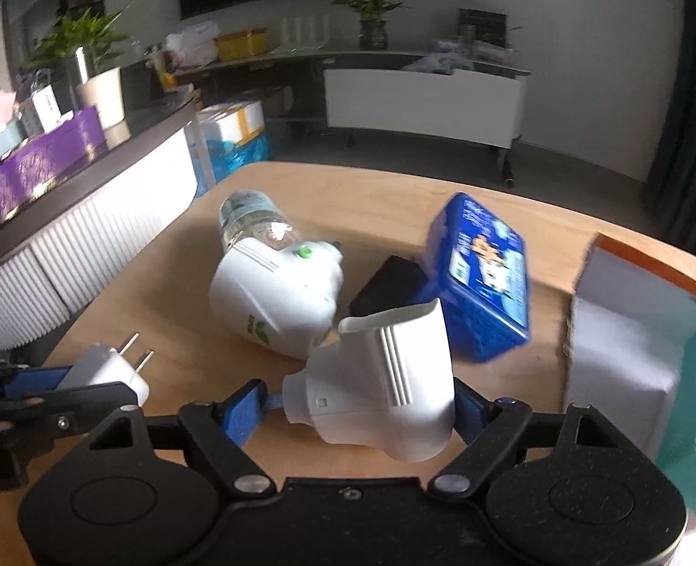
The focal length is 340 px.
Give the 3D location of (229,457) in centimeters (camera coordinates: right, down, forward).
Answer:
(-2.5, 3.6, 6.2)

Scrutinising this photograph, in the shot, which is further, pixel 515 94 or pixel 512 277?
pixel 515 94

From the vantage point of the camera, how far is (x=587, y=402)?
136 millimetres

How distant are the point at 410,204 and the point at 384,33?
1.091 metres

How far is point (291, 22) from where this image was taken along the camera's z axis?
1.135 m

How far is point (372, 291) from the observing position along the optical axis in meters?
0.178

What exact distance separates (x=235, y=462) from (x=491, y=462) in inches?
2.08

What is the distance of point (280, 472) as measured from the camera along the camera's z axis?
128mm

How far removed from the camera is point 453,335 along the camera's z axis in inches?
6.10

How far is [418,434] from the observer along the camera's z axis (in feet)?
0.311

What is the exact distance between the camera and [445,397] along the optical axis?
0.097 meters

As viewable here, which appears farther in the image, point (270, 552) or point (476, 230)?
point (476, 230)

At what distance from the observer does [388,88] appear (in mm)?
900

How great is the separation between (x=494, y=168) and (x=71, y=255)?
131.2cm

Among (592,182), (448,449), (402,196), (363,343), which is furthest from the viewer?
(592,182)

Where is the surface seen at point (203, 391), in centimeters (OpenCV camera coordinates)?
(-7.4, 5.5, 15.8)

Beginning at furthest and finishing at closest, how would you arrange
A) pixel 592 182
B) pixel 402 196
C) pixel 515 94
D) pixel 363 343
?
pixel 592 182 > pixel 515 94 > pixel 402 196 > pixel 363 343

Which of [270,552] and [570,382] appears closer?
[270,552]

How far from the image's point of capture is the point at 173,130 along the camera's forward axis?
43.6 cm

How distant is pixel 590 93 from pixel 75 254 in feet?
5.398

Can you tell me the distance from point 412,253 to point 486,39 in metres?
1.241

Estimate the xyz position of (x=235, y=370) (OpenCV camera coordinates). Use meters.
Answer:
(-0.059, 0.045, 0.167)

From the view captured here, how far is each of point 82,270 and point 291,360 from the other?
1.422 ft
